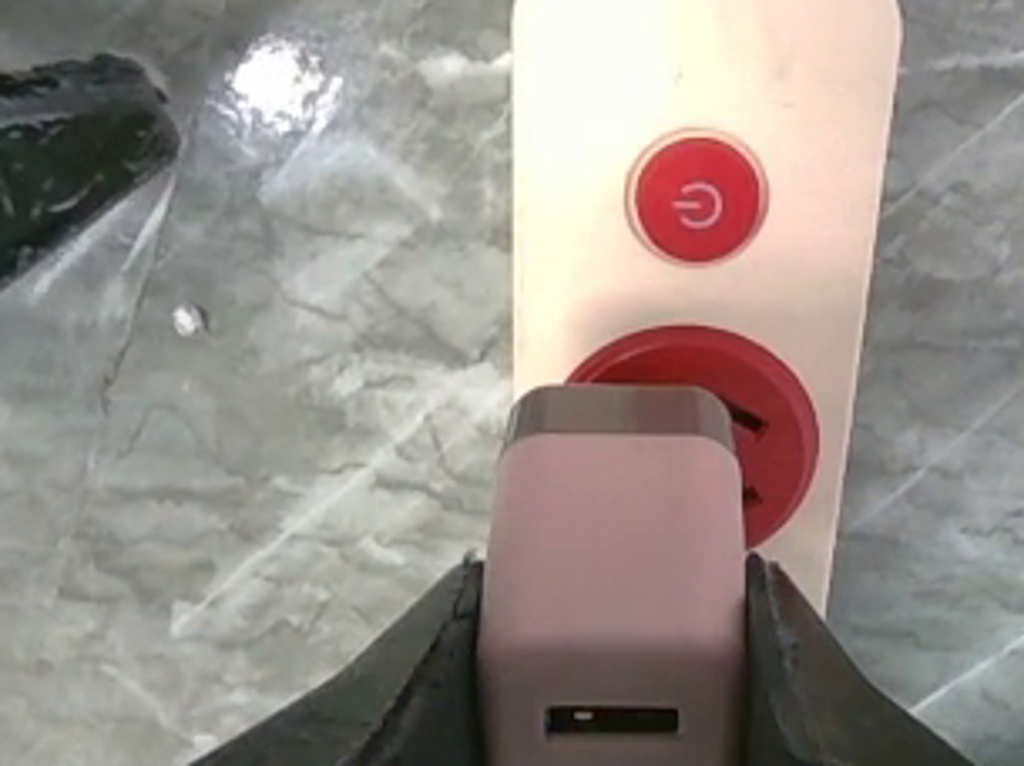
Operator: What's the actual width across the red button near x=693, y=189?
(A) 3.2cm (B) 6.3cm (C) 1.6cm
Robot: (C)
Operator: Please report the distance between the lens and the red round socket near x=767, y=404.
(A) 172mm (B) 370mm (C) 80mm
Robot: (A)
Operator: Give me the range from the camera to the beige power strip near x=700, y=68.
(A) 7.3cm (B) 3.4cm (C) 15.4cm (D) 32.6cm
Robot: (C)
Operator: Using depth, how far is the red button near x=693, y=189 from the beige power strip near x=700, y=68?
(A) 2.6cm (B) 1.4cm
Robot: (B)
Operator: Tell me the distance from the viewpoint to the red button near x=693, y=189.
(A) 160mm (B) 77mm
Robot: (A)
